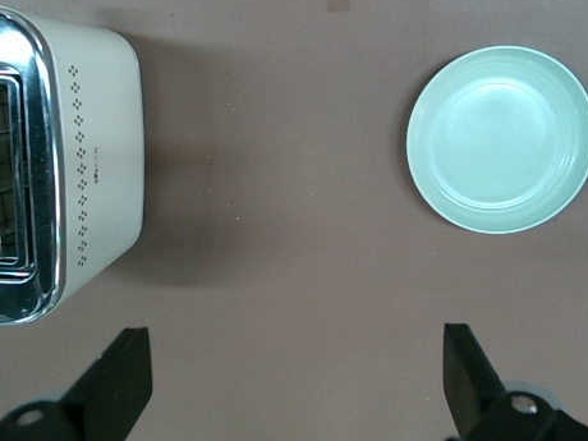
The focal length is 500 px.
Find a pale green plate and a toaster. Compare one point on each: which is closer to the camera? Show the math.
Pale green plate: at (501, 132), depth ≈ 53.3 cm
Toaster: at (30, 100), depth ≈ 35.9 cm
Comparison: 35.9 < 53.3
Closer: toaster
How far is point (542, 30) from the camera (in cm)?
52.3
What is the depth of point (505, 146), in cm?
53.5
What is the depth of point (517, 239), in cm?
55.6
